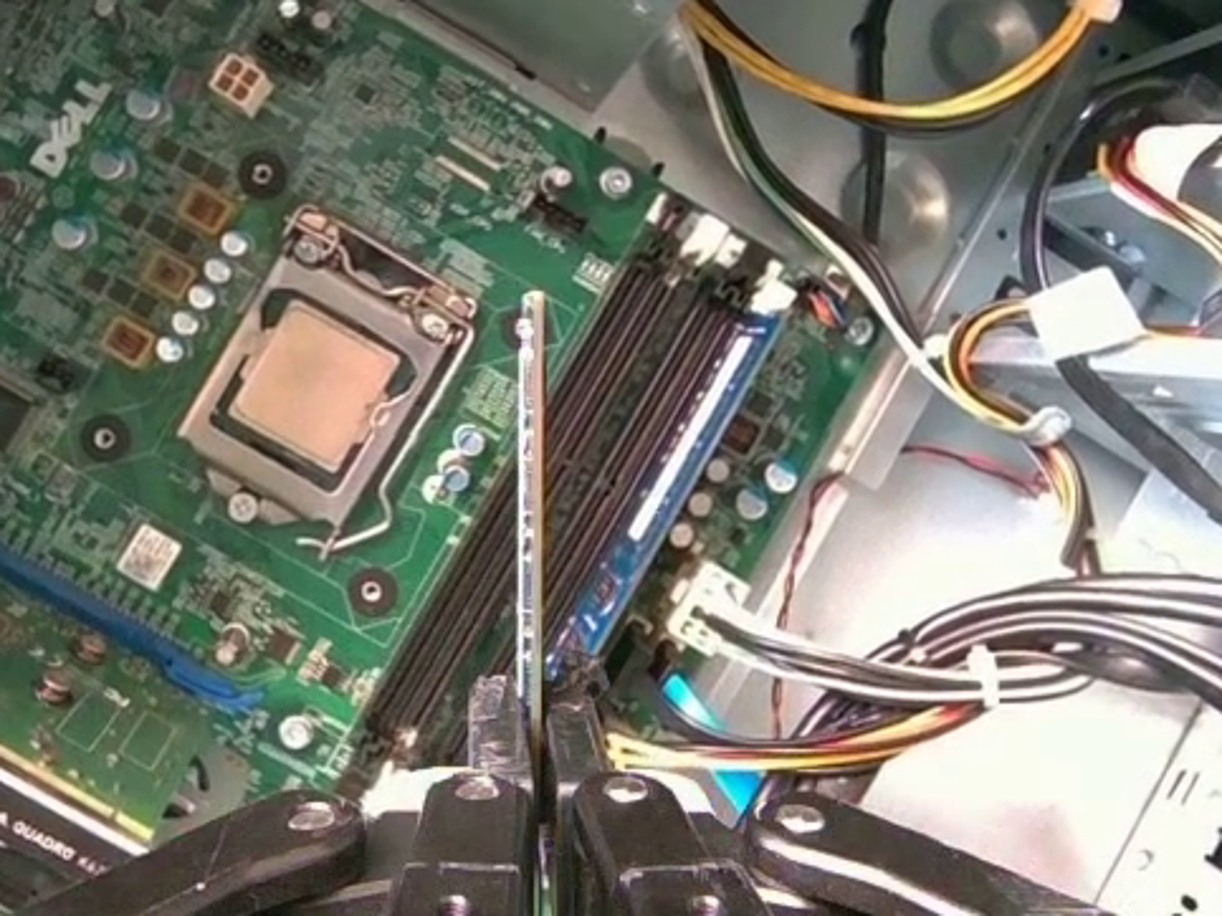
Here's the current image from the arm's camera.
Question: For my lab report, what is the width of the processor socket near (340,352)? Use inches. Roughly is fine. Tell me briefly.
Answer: Close to 2 inches.

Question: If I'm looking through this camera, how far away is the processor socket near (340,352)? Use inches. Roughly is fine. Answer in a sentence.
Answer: I'd say 10 inches.

